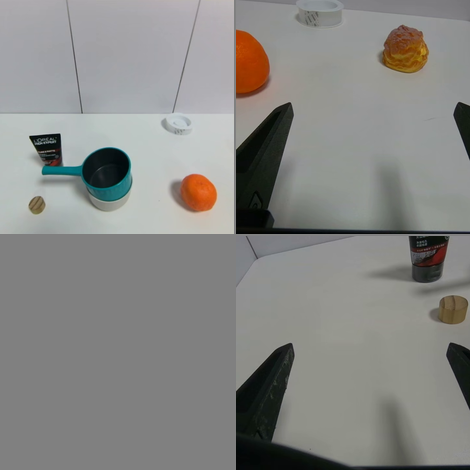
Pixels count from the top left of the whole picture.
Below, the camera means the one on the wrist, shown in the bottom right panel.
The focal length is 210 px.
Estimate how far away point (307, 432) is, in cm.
19.2
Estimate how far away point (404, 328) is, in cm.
26.3
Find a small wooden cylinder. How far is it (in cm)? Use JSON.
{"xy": [453, 310], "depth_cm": 24.1}
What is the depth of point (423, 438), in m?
0.169
